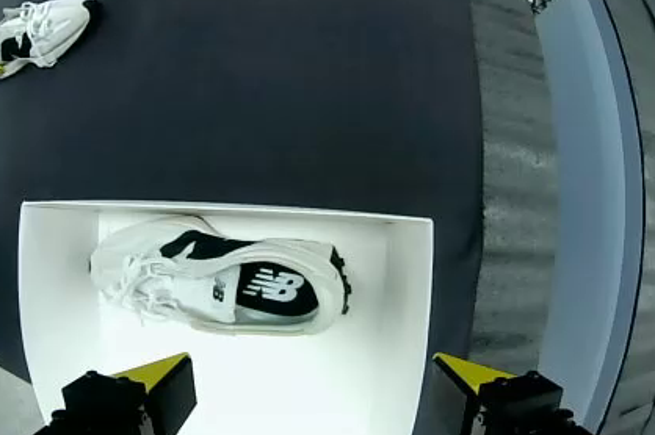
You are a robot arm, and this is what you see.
Suppose the black insole and the sneaker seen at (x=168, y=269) swapped positions. From the camera's view, which side of the black insole would the sneaker sit on, right or left? -> Right.
If you traced a finger across the picture starting from its left side, would it hit the sneaker after the black insole? -> No.
